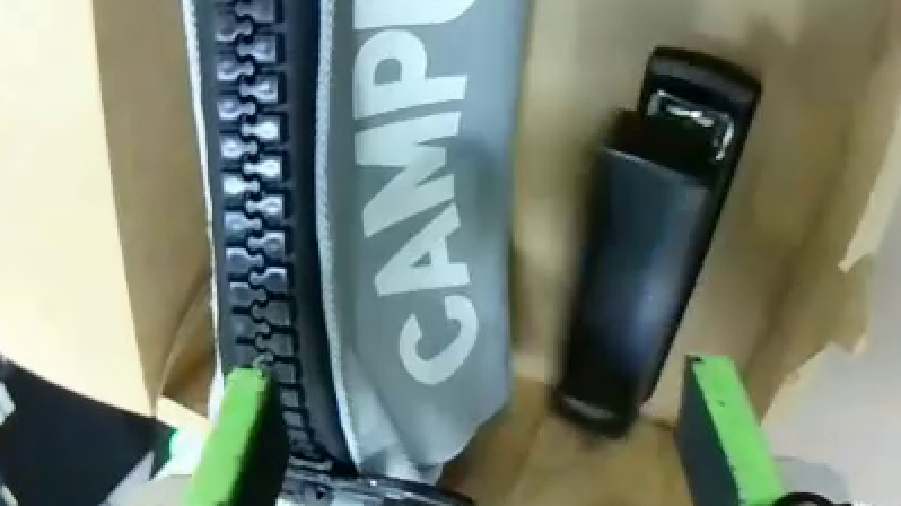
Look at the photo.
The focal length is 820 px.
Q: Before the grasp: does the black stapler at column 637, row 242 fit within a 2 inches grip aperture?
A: yes
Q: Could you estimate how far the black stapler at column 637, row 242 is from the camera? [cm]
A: ~21.0 centimeters
